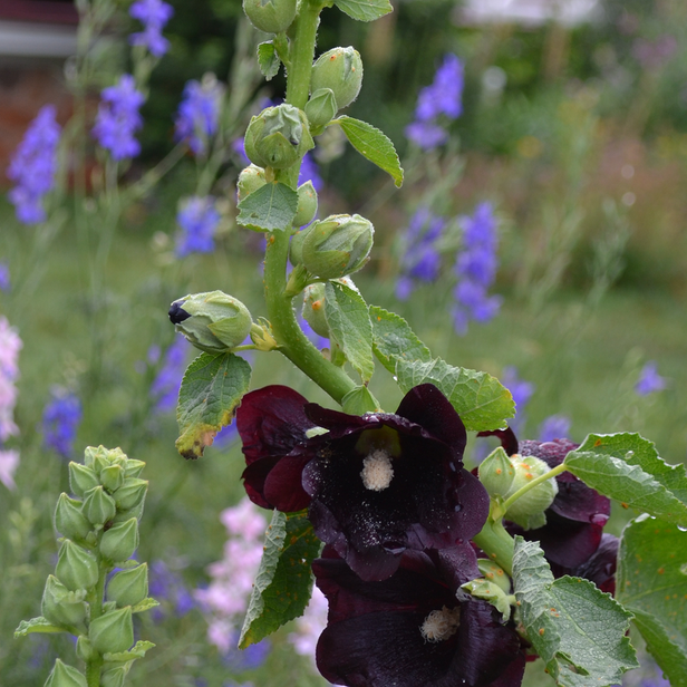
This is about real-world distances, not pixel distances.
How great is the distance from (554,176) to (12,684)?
5.25 meters

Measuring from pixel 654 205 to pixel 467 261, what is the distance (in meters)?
4.25

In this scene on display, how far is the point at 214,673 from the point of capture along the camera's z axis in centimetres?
190

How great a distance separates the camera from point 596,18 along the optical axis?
944 centimetres

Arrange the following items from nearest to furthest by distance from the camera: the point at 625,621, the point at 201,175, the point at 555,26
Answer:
the point at 625,621 → the point at 201,175 → the point at 555,26

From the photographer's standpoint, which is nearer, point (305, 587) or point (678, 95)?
point (305, 587)

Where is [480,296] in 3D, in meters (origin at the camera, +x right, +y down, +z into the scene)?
(0.33, -0.11, 2.65)

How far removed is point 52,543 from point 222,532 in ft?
3.01

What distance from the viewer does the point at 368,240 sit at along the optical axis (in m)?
0.54

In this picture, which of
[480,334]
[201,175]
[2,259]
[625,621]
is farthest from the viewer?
[480,334]

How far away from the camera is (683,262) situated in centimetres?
657

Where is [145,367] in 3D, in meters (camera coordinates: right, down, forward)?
(-0.35, 0.04, 1.94)

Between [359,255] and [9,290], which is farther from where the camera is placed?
[9,290]

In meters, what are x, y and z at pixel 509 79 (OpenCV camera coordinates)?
(1.28, -2.04, 8.47)

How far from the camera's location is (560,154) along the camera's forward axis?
6.16 meters

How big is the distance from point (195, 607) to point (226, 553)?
182mm

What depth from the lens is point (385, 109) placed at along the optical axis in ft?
20.9

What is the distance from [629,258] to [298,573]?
6.13 metres

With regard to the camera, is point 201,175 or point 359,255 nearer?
point 359,255

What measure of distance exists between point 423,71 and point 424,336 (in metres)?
4.83

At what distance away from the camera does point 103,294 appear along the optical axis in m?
2.13

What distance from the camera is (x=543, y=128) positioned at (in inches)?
290

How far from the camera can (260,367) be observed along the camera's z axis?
11.6 feet
